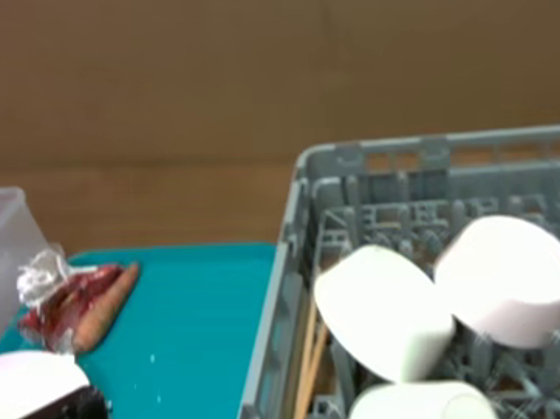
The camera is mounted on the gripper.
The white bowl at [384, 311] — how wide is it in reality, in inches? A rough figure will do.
Probably around 4 inches.
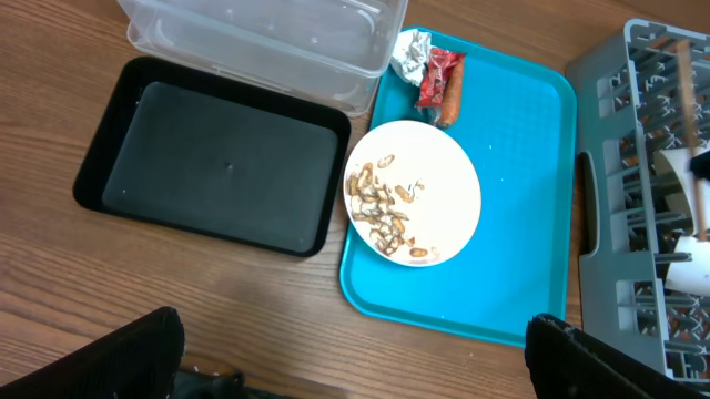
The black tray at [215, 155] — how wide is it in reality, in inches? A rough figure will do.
Probably around 7 inches.
